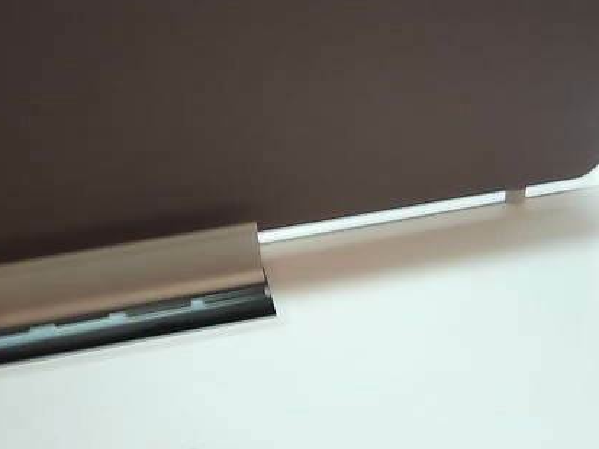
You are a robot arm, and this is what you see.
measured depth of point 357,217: 81.0 cm
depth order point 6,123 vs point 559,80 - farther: point 559,80
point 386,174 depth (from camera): 74.1 cm
